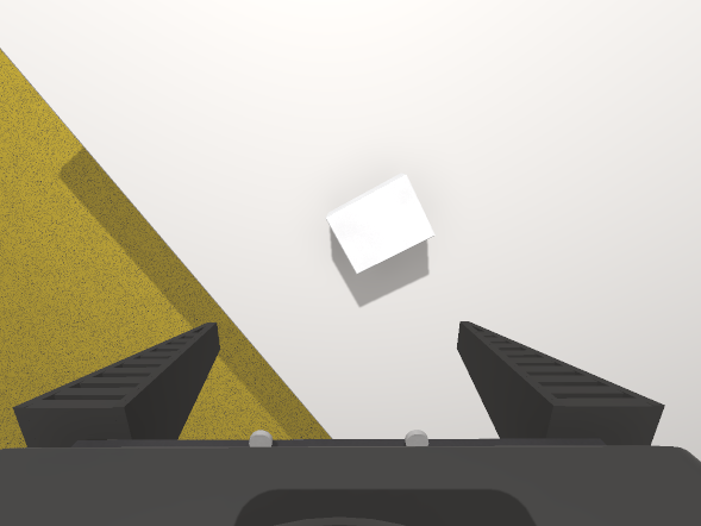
Does the block at pixel 380,223 or pixel 495,267 sit farther from the camera? Return JSON.
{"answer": "pixel 495,267"}
What's the camera's distance to pixel 33,271? Give it in mm. Return JSON.
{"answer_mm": 1241}
How much distance separates the camera from pixel 337,331? Give it in mm. Return JSON.
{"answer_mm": 301}
Estimate the distance between the camera and pixel 631,213. Give it in mm. Return JSON.
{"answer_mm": 269}
How far off is pixel 542,292 from whoever took this picture? Give it in mm. Return JSON.
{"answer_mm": 289}
